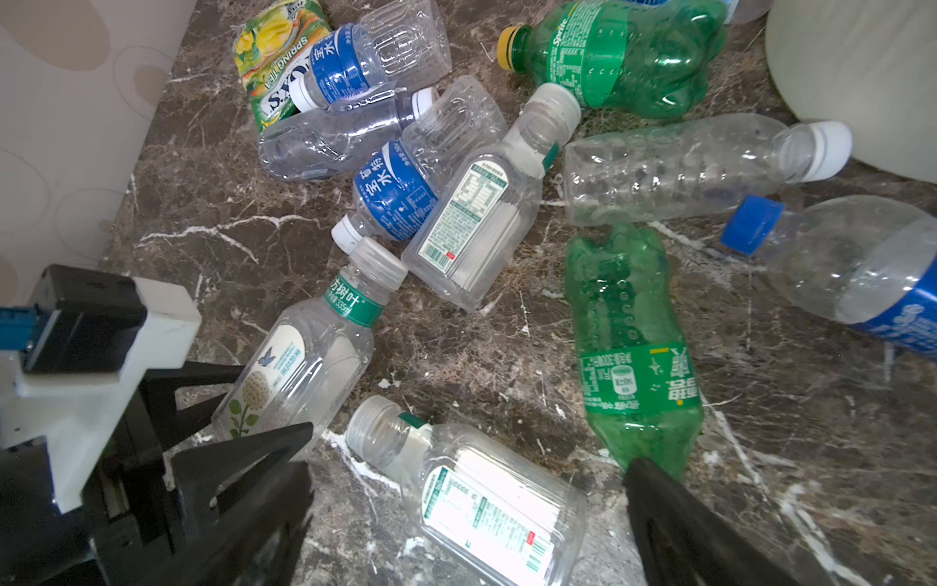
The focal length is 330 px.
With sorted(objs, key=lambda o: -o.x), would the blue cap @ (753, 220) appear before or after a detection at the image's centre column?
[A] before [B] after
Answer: A
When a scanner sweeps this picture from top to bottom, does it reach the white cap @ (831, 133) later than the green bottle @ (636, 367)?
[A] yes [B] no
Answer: B
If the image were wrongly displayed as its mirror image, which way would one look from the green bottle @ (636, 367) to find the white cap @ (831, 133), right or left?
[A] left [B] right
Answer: A
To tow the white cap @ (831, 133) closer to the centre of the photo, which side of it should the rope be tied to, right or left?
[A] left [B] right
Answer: A
